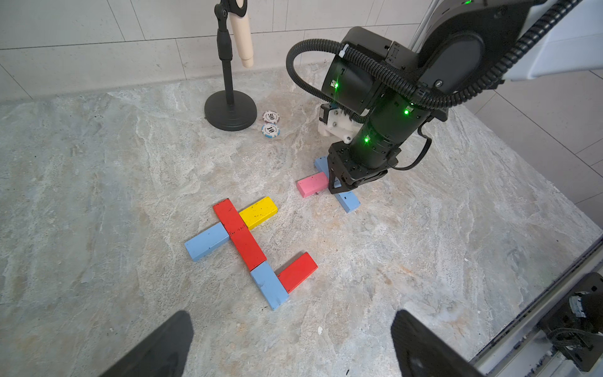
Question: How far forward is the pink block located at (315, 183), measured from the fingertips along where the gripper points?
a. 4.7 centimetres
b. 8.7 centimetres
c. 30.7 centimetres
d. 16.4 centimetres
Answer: c.

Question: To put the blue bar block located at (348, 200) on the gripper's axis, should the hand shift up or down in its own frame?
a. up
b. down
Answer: b.

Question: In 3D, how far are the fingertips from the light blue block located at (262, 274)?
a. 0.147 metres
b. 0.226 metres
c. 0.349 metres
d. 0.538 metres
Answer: b.

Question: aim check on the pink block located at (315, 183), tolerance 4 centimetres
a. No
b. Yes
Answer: a.

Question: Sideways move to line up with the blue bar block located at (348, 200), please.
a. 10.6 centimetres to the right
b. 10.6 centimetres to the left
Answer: a.

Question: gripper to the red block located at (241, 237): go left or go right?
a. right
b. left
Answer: b.

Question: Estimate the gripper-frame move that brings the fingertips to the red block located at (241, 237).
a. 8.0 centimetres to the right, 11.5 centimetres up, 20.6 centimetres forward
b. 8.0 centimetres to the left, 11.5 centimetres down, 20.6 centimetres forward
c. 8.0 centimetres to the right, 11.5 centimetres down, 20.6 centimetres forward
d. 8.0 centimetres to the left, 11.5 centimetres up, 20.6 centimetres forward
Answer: b.

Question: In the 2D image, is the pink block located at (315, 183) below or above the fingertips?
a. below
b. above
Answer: b.

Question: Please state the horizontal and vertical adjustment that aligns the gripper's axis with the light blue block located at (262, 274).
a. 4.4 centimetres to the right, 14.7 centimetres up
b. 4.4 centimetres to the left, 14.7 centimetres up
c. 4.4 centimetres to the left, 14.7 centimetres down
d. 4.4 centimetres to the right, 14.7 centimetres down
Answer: c.

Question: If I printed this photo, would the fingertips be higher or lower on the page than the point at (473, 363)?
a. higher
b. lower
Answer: a.

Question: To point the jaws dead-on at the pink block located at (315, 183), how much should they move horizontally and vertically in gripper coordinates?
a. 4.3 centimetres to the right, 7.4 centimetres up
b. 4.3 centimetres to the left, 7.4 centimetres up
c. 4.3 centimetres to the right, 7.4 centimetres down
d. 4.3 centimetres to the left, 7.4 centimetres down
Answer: c.

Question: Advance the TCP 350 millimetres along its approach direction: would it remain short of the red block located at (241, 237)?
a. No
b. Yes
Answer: a.

